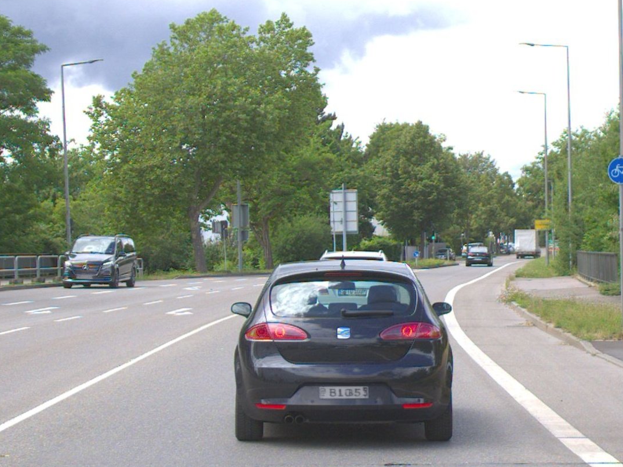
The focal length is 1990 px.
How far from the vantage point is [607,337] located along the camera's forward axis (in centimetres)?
3038

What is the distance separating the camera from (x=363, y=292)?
17224mm

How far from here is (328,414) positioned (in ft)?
47.9

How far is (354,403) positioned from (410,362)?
1.66ft

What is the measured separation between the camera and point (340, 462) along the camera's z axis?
14.5 meters

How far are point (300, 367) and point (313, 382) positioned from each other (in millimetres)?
261

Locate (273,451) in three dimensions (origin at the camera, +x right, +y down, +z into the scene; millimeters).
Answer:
(-295, 1671, 15273)

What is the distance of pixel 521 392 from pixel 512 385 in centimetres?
92

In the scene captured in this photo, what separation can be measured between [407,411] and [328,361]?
2.25 ft

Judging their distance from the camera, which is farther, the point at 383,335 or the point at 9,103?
the point at 9,103

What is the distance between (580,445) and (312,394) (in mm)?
2447

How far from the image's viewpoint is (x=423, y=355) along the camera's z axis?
576 inches

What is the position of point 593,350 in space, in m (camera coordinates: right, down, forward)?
(4.27, 1.75, 29.97)

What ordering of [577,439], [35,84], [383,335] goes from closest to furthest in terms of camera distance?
[383,335], [577,439], [35,84]

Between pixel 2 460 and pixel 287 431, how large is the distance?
2.12 meters

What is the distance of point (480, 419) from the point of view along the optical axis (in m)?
18.2

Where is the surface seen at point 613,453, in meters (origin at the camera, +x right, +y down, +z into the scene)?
(2.32, 1.68, 15.23)

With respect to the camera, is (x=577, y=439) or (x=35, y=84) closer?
(x=577, y=439)

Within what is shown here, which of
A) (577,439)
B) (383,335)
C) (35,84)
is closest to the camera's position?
(383,335)

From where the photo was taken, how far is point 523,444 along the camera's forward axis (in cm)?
1589

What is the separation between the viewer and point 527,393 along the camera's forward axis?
2137 cm

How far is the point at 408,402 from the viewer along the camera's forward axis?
14654 millimetres
